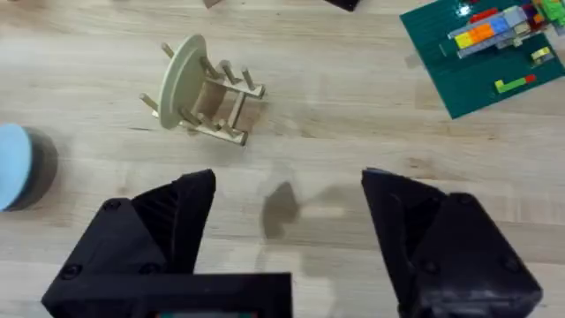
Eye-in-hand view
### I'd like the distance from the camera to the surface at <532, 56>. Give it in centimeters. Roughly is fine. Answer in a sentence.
The surface at <532, 56> has a depth from the camera of 41 centimeters.

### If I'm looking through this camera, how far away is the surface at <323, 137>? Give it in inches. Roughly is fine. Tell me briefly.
The depth of the surface at <323, 137> is 17 inches.

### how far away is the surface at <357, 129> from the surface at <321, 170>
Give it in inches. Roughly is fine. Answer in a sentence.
The segment joining the surface at <321, 170> and the surface at <357, 129> has a length of 3 inches.

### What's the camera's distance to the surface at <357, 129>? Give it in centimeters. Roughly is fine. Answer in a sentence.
In this image, the depth of the surface at <357, 129> is roughly 42 centimeters.

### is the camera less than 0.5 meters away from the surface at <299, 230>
yes

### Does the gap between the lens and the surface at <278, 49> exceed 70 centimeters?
no

